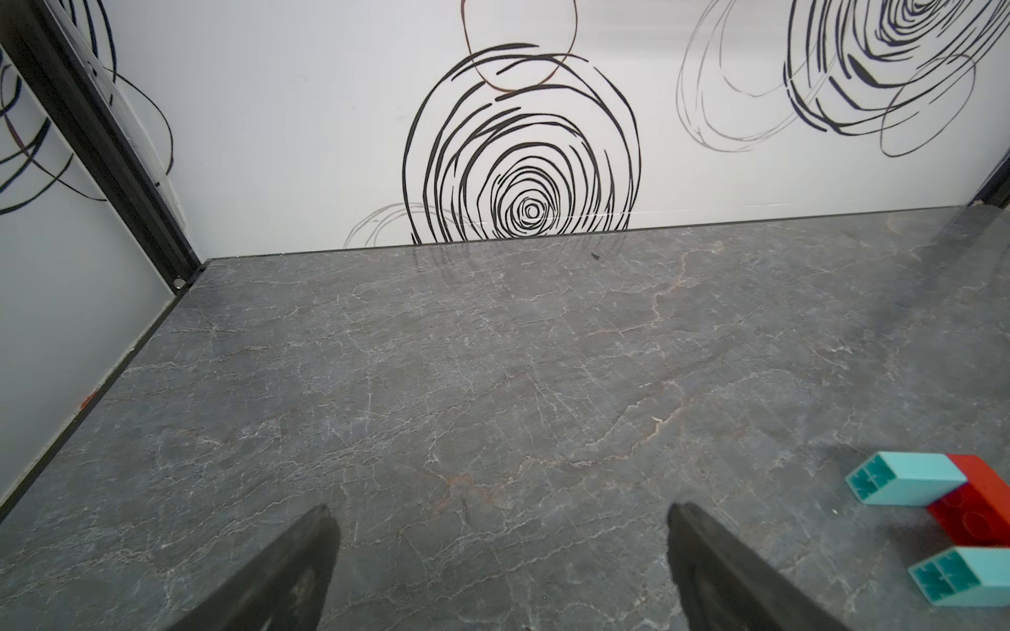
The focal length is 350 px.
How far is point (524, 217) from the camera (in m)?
0.485
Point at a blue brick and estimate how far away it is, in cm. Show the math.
Position in the image: (896, 478)
Opposite edges: (905, 505), (907, 452)
Apparent size = √((907 − 905)² + (505 − 452)²) = 53 px
True size ≈ 3.1 cm
Distance from the camera = focal length × true size / apparent size = 350 × 3.1 / 53 = 20.5 cm
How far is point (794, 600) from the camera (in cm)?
6.0
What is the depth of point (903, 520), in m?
0.210
